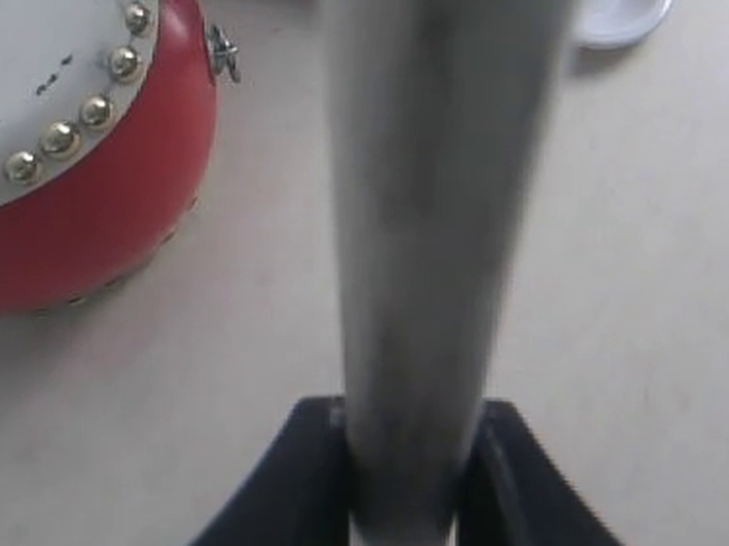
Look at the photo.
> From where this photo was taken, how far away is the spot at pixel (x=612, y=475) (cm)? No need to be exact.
32 cm
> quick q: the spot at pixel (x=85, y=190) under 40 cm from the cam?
yes
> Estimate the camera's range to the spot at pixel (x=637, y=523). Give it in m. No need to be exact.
0.32 m
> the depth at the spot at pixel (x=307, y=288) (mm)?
340 mm
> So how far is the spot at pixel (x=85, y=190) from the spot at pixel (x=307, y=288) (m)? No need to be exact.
0.10 m
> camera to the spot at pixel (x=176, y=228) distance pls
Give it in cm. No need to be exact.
35 cm
